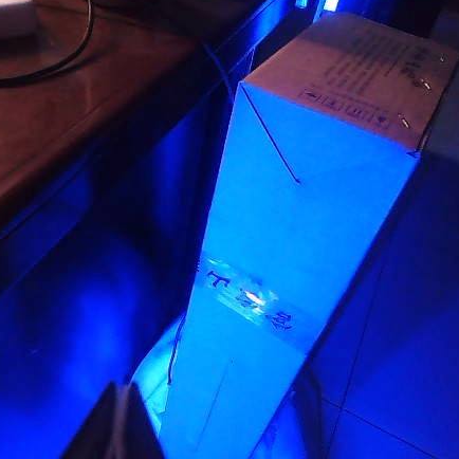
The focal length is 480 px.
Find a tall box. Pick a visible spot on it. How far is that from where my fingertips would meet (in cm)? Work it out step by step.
Where the fingertips would meet: at (121, 390), depth: about 9.6 cm
Tall box: at (328, 130), depth: about 28.9 cm
Ahead = object depth - fingertip depth = 28.9 - 9.6 = 19.3 cm
Right of the fingertips: about 10.6 cm
Down from the fingertips: about -8.1 cm
Total distance = sqrt(ahead^2 + right^2 + down^2) = sqrt(19.3^2 + 10.6^2 + (-8.1)^2) = 23.5 cm
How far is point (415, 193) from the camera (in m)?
1.539
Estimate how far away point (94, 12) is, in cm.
43.7
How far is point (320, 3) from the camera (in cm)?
63.3
